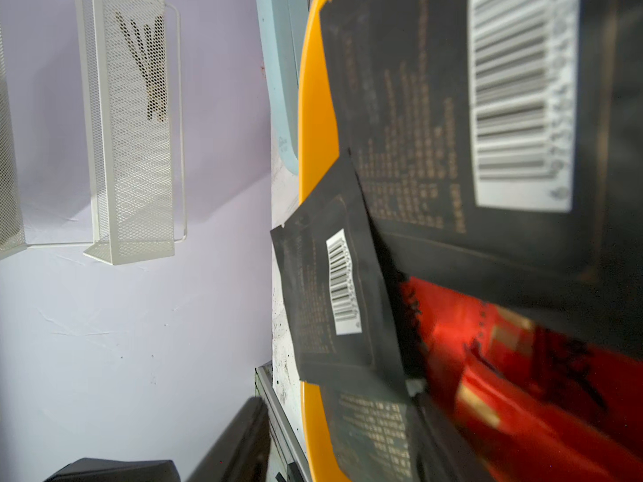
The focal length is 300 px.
Prompt: Give the depth of the spot at pixel (184,102) relative to the camera. Use inches. Reply in plain English.
Response: The spot at pixel (184,102) is at a depth of 18.8 in.

Prompt: quick q: the spot at pixel (126,76) farther from cam than the spot at pixel (306,282)?
Response: Yep

Prompt: Tell me how far into the scene the spot at pixel (390,137) sits, measured from the camera. Use inches. Reply in plain English.
Response: In camera coordinates, the spot at pixel (390,137) has a depth of 3.1 in.

Prompt: How much distance separates the camera from the spot at pixel (516,64), in inches? Reply in plain English.
Response: The z-distance from the camera to the spot at pixel (516,64) is 1.8 in.

Prompt: Which one is more distant from the lens: the spot at pixel (249,289) or the spot at pixel (103,293)? Reply in plain English.
Response: Comparing how far the spot at pixel (249,289) and the spot at pixel (103,293) are from the camera, the farther is the spot at pixel (249,289).

